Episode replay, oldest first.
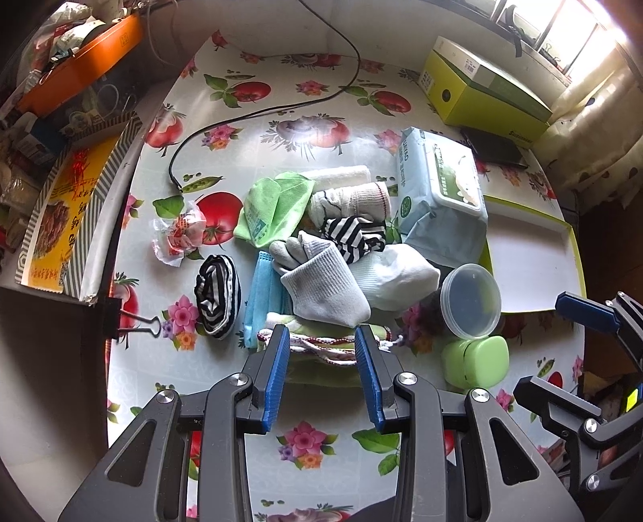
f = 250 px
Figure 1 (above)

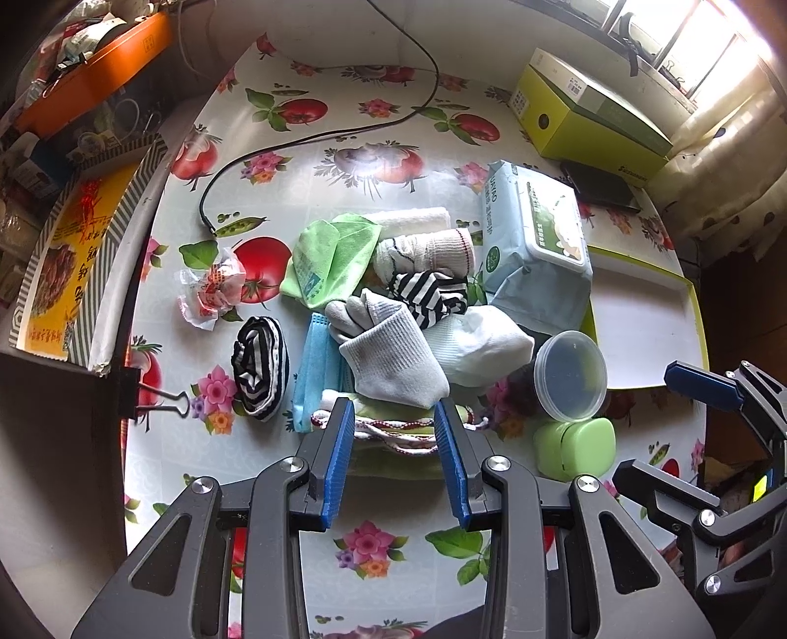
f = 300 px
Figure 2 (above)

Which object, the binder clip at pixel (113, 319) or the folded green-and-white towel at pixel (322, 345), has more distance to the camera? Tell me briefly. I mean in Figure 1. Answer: The more distant is the binder clip.
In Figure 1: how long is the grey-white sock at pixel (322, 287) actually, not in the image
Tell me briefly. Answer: around 7.7 centimetres
